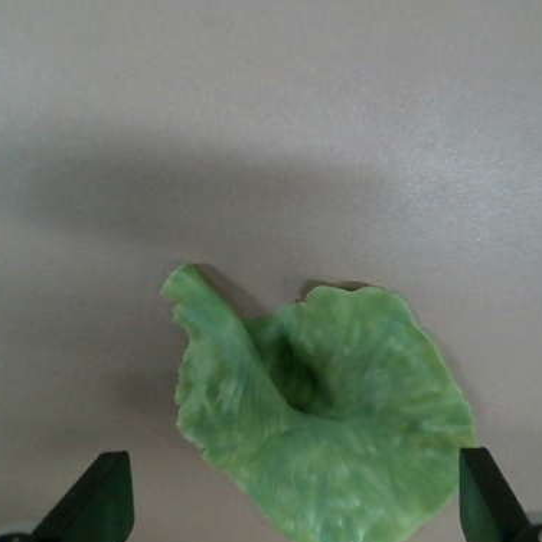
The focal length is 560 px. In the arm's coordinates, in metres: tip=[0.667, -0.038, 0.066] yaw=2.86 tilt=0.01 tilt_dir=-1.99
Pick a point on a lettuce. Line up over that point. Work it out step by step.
Lettuce: pixel (323, 425)
Spot straight below the gripper: (304, 388)
Offset right in the image ~ 0.008 m
Offset up in the image ~ -0.016 m
Image right, in the arm's axes = (cos(yaw), sin(yaw)) = (cos(2.86), sin(2.86)) = (-0.961, 0.278)
Image up, in the arm's axes = (-sin(yaw), cos(yaw)) = (-0.278, -0.961)
Move = offset right * image right + offset up * image up = 0.008 * (-0.961, 0.278) + (-0.016) * (-0.278, -0.961) = (-0.003, 0.018) m
Goal = tip + move = (0.667, -0.038) + (-0.003, 0.018) = (0.664, -0.020) m
Length of the move = sqrt((-0.003)**2 + 0.018**2) = 0.018 m
Already lined up (within 0.02 m)? 0.018 < 0.02, so yes
